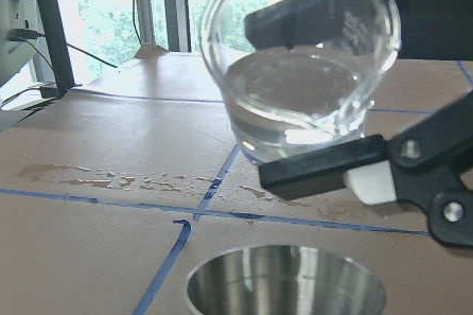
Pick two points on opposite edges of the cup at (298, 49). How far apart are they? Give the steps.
Physical size: about 5.2 cm
Opposite edges: (209, 72), (399, 24)
Size in the image = sqrt((399 - 209)^2 + (72 - 24)^2) = 196 px
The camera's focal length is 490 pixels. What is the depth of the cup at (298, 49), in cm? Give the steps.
Distance from the camera = focal length * physical size / size in the image = 490 * 5.2 / 196 = 13.0 cm
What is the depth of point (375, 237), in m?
0.520
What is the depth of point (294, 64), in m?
0.140
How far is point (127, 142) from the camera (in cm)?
77.0
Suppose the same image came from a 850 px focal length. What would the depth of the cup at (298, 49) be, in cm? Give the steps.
Distance from the camera = focal length * physical size / size in the image = 850 * 5.2 / 196 = 22.6 cm
